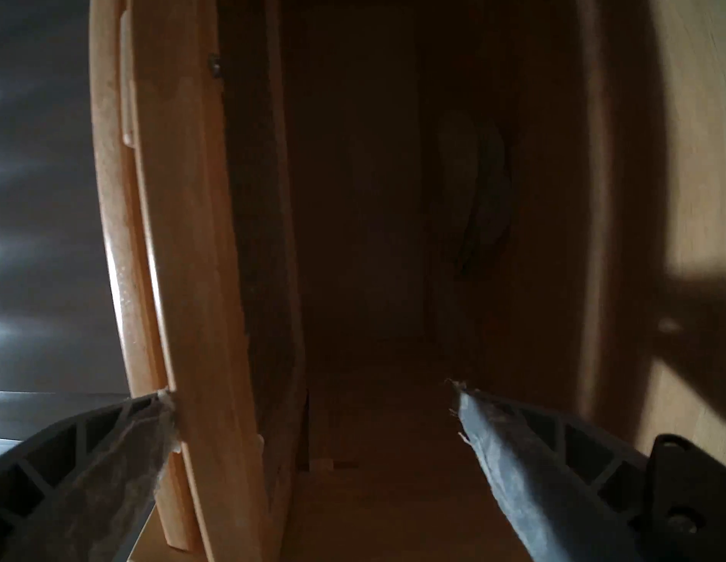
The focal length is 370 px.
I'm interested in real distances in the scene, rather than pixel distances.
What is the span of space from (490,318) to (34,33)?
4.282ft

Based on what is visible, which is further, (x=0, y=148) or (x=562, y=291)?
(x=0, y=148)

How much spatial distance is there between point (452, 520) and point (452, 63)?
333 millimetres

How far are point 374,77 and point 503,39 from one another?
19.5 centimetres

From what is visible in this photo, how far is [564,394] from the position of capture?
19.7cm

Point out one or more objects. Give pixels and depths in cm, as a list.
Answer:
- socks (478, 190): 23.0 cm

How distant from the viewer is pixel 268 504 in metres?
0.139

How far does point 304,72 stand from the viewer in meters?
0.386

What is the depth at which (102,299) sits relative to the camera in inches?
35.52

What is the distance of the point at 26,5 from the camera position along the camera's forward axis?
2.436 feet

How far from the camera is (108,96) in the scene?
114mm

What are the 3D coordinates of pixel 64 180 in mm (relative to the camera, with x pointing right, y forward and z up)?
(-779, 850, 272)

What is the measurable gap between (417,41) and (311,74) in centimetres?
11.9

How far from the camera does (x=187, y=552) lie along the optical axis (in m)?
0.144

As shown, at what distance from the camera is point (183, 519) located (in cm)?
14.3

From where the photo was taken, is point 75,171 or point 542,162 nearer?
point 542,162

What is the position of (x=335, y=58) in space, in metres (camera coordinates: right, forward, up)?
(-0.027, 0.386, 0.240)

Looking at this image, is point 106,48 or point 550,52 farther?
point 550,52
